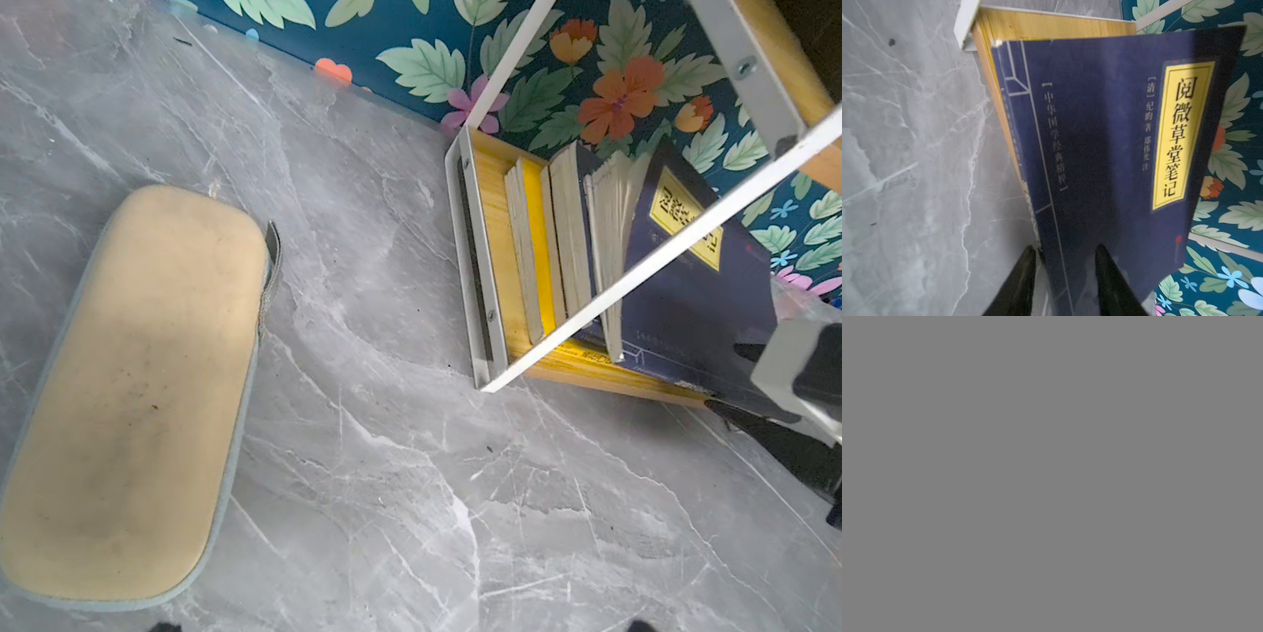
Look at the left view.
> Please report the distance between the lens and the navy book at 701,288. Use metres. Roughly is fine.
0.35
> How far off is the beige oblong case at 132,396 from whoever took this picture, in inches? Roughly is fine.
8
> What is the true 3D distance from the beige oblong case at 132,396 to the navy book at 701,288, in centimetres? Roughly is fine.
36
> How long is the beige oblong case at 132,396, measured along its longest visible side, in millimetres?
171
